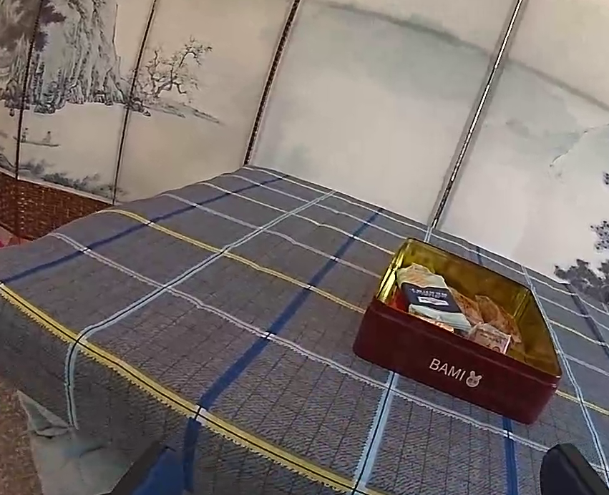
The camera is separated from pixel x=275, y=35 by 104 centimeters.
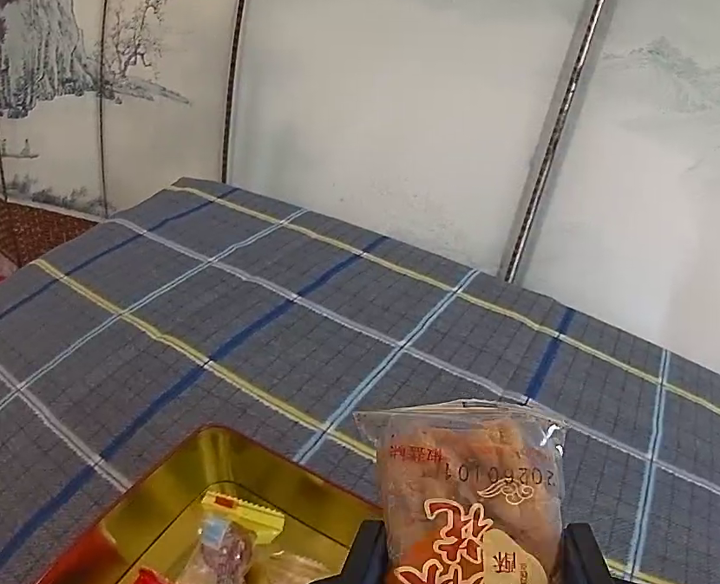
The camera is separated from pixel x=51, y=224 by 134 centimeters.
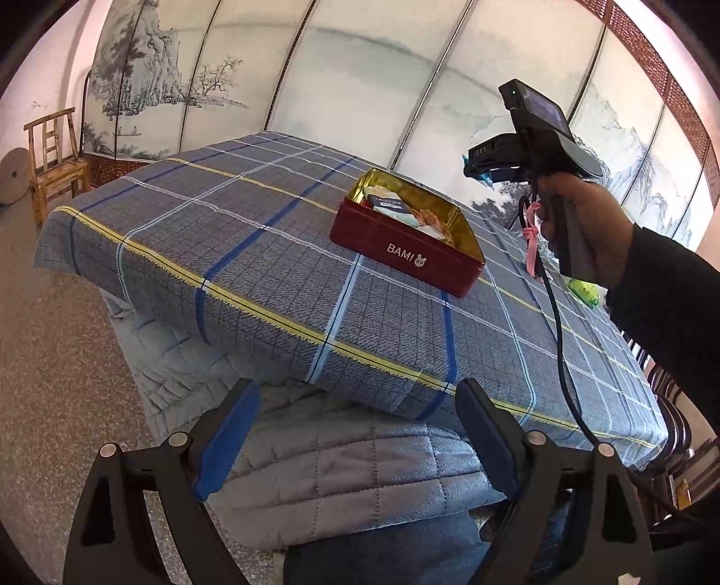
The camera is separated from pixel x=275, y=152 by 51 centimeters.
